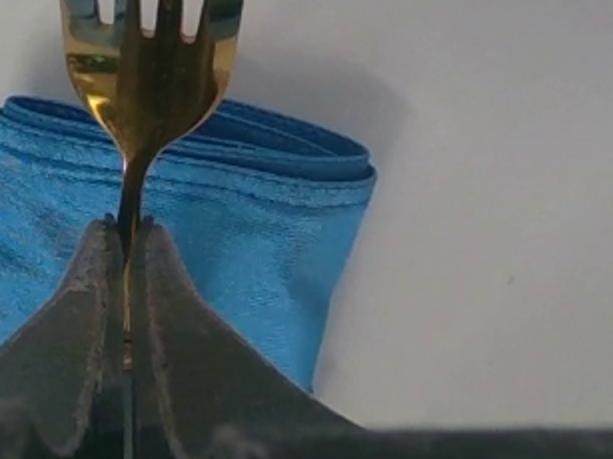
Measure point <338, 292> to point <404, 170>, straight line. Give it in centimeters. 3.7
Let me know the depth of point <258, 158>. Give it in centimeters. 20.2
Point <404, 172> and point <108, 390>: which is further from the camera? point <404, 172>
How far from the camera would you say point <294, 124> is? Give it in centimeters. 21.4
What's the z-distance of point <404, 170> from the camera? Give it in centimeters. 23.0
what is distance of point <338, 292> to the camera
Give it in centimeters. 23.7
